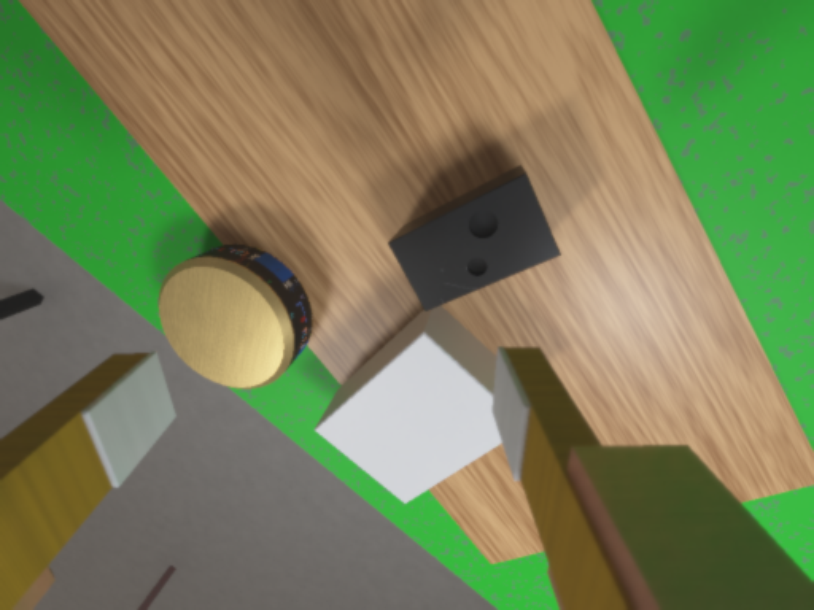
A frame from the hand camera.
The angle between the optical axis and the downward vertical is 27°.
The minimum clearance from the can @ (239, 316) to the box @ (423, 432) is 35 mm.
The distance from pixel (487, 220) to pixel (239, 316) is 142 mm.
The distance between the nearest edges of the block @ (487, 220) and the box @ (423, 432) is 9 mm.
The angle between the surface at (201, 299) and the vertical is 90°.
